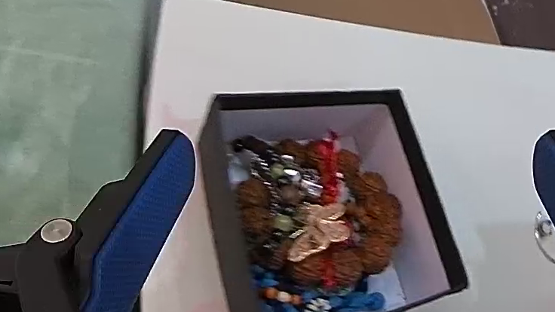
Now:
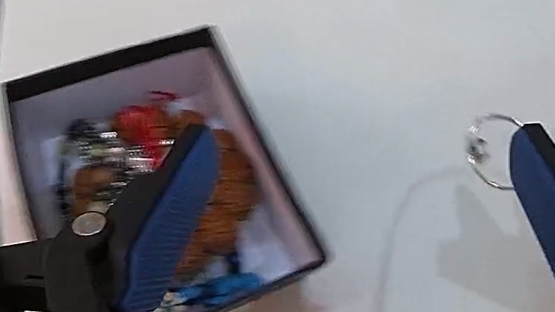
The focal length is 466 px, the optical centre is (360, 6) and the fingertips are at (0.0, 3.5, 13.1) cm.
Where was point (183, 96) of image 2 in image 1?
[340, 136]
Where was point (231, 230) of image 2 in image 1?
[385, 256]
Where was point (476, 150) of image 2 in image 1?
[543, 229]
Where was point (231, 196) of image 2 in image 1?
[386, 228]
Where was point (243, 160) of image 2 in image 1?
[394, 202]
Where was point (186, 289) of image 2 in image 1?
[332, 298]
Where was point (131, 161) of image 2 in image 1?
[304, 184]
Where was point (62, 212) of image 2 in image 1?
[237, 214]
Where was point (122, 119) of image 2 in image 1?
[316, 149]
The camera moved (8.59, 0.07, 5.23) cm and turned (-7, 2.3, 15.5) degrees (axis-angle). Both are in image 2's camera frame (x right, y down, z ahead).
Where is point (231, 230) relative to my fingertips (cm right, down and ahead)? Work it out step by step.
In image 1: (385, 256)
Lens distortion: too large to triangulate
Depth by eye ~ 16.7 cm
Right of the camera ~ -5.2 cm
Down from the camera ~ 9.1 cm
Offset = (right, down, depth) - fingertips = (-5.2, 9.1, 16.7) - (0.0, 3.5, 13.1) = (-5.2, 5.6, 3.6) cm
Between the fingers? no
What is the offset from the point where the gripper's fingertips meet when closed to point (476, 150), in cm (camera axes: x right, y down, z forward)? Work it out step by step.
In image 1: (543, 229)
Lens distortion: too large to triangulate
Depth by eye ~ 26.6 cm
Right of the camera ~ 7.0 cm
Down from the camera ~ 8.7 cm
Offset = (right, down, depth) - fingertips = (7.0, 8.7, 26.6) - (0.0, 3.5, 13.1) = (7.0, 5.2, 13.5) cm
Between the fingers? no
